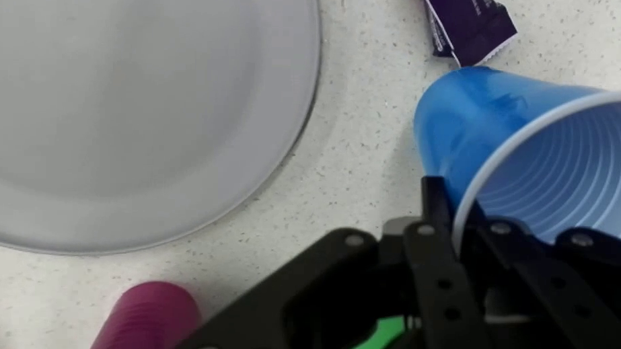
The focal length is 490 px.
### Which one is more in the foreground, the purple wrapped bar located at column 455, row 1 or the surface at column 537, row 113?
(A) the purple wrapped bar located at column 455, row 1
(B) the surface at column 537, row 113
(B)

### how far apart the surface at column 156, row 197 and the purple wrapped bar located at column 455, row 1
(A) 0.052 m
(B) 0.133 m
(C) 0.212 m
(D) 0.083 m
(C)

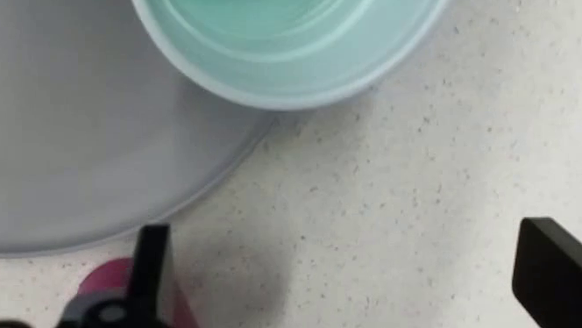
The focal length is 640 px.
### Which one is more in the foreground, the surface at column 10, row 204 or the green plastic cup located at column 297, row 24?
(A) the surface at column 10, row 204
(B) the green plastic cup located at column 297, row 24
(B)

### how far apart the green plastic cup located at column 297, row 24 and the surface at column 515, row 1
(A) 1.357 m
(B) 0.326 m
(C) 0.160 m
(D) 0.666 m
(C)

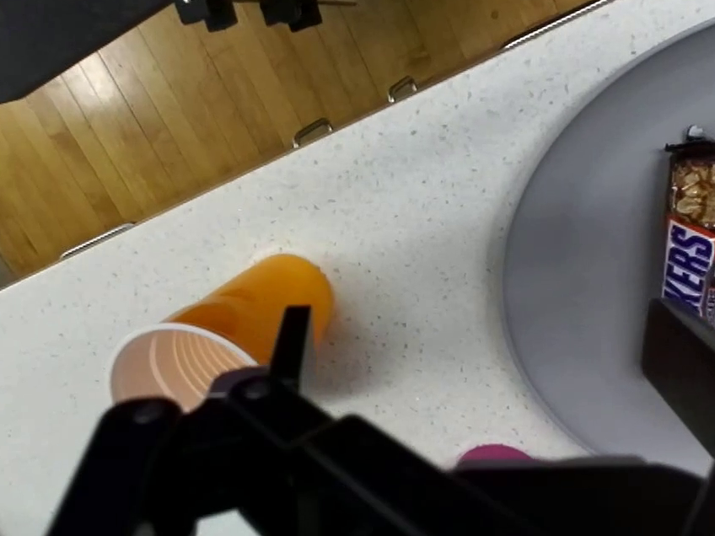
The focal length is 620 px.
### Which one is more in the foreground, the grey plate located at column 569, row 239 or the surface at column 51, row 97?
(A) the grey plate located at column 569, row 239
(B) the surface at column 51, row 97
(A)

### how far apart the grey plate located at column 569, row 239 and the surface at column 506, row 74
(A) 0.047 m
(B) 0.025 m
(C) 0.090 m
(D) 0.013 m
(C)

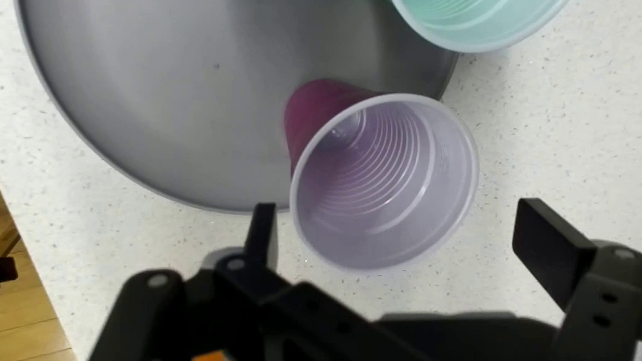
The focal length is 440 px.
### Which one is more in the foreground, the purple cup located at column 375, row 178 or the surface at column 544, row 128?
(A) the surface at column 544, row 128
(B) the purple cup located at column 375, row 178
(B)

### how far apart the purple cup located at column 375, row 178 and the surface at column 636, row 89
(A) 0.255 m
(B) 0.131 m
(A)

